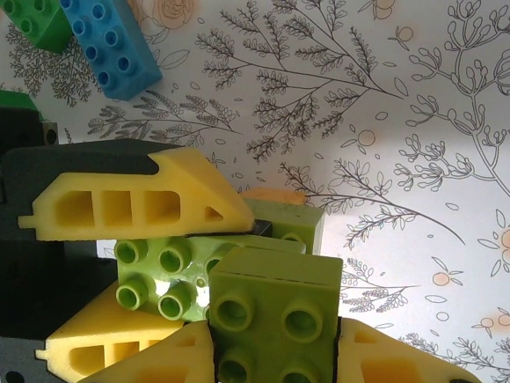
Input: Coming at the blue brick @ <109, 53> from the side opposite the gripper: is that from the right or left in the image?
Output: left
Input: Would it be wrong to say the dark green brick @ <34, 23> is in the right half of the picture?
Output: yes
